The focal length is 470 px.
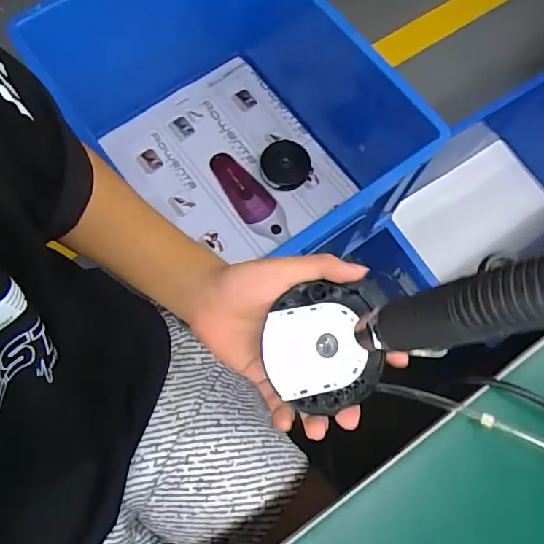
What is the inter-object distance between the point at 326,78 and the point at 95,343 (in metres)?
0.678

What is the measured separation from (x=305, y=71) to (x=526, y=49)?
827 millimetres

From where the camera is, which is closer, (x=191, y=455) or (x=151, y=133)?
(x=191, y=455)

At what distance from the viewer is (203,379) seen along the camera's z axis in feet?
1.854

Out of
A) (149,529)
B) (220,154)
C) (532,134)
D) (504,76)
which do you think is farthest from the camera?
(504,76)

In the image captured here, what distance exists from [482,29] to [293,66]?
76.1 cm

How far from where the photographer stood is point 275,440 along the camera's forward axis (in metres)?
0.564

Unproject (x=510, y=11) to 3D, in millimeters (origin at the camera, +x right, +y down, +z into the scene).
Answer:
(684, -747, 1365)

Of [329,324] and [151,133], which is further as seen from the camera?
[151,133]

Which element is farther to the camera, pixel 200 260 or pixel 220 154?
pixel 220 154

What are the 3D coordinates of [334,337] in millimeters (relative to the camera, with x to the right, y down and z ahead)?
(45, 48, 345)

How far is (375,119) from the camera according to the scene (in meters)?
0.865

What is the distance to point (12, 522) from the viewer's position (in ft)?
1.485

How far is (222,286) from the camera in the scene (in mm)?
343

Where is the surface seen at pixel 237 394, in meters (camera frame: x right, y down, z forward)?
(-0.043, 0.153, 0.587)

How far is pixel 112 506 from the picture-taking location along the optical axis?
1.610 ft

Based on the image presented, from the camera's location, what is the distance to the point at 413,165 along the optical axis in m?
0.643

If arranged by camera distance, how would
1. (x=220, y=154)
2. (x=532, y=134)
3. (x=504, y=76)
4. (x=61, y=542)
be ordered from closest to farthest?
1. (x=61, y=542)
2. (x=220, y=154)
3. (x=532, y=134)
4. (x=504, y=76)

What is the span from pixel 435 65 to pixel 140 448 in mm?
1352

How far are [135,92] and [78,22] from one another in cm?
19.3

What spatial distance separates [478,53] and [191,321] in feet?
4.596

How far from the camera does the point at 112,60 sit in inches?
45.52

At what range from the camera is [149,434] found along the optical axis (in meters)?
0.516
